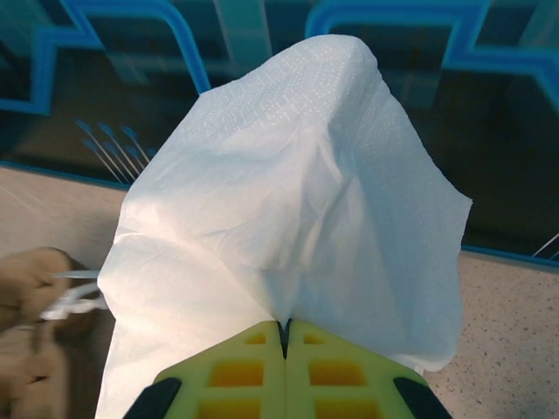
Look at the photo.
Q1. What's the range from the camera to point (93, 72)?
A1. 0.365 m

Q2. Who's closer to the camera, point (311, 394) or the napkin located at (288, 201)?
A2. point (311, 394)

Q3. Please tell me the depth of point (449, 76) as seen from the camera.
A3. 0.257 m

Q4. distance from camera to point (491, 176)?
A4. 0.331 m

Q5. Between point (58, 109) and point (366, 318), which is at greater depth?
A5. point (58, 109)

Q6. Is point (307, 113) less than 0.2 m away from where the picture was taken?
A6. yes

